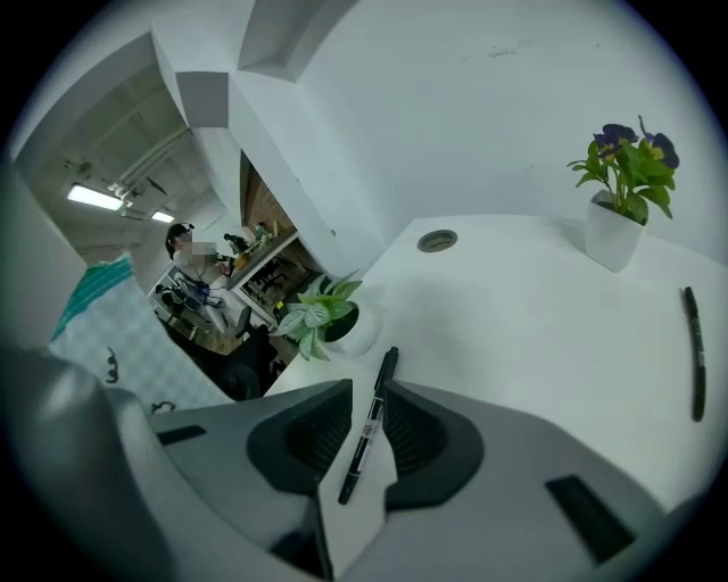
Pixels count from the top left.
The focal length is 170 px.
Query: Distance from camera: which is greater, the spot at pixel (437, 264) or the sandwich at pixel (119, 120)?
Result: sandwich not visible
